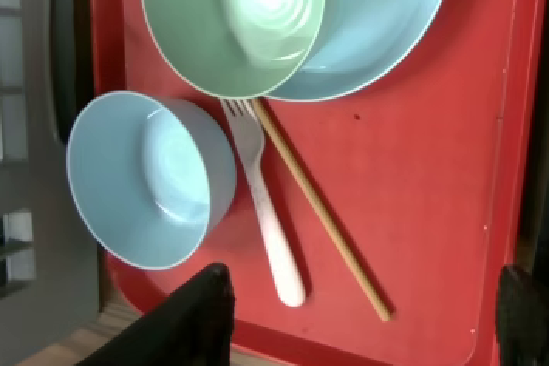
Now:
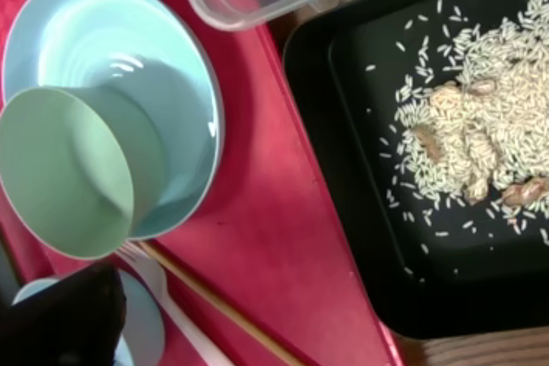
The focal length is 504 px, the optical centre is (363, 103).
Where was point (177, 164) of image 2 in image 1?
[342, 34]
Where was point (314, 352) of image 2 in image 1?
[393, 288]
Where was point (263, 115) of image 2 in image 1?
[477, 23]
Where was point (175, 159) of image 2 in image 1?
[343, 28]
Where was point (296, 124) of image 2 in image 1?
[511, 49]
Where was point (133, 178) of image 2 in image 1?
[319, 29]
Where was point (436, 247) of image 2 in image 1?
out of view
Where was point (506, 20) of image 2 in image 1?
out of view
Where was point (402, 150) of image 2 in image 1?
out of view
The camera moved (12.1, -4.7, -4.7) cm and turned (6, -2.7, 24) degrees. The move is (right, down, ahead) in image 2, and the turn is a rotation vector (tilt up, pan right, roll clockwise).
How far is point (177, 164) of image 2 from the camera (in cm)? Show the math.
Same point in image 1: (342, 34)
Lens distortion: small
Corrected for the turn = (342, 34) rotated by (-6, 2.7, -24) degrees = (350, 95)
Disparity in x = 350 - 177 = 173 px
Pixels from centre = 350 - 363 = -13 px
Depth = (focal length * move right - pixels from centre * move ahead) / disparity = (504 * 12.1 - (-13) * (-4.7)) / 173 = (6098.4 - 61.1) / 173 = 6037.3 / 173 = 34.9 cm
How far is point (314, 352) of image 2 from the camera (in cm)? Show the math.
Same point in image 1: (393, 288)
Lens distortion: small
Corrected for the turn = (393, 288) rotated by (-6, 2.7, -24) degrees = (506, 315)
Disparity in x = 506 - 314 = 192 px
Pixels from centre = 506 - 363 = 143 px
Depth = (focal length * move right - pixels from centre * move ahead) / disparity = (504 * 12.1 - 143 * (-4.7)) / 192 = (6098.4 - (-672.1)) / 192 = 6770.5 / 192 = 35.3 cm
